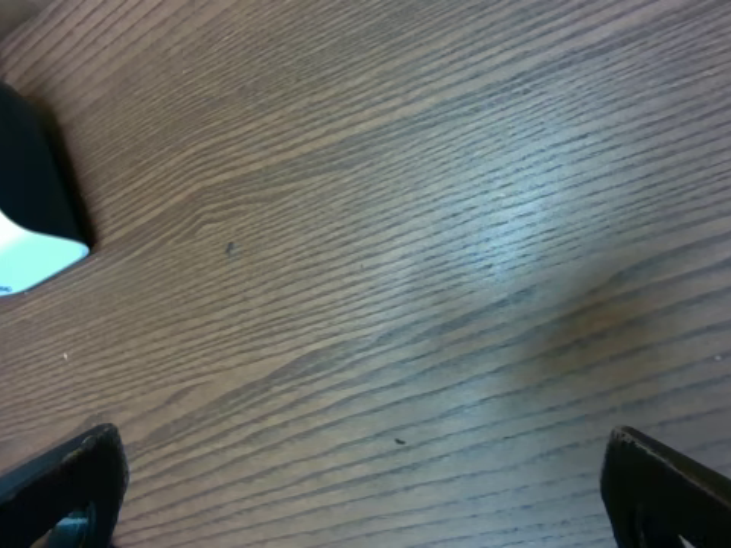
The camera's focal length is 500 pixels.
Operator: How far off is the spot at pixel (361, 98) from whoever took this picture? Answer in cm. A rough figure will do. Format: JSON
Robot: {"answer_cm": 24}
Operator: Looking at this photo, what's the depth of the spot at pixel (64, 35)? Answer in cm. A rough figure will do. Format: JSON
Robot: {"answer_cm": 30}
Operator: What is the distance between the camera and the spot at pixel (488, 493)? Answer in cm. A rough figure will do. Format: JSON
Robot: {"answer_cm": 22}
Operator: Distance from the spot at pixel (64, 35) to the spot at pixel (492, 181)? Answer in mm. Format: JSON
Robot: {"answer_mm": 279}
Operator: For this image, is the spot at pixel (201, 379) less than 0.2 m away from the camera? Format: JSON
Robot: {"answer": false}
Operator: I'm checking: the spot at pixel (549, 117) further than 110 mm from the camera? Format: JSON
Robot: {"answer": true}
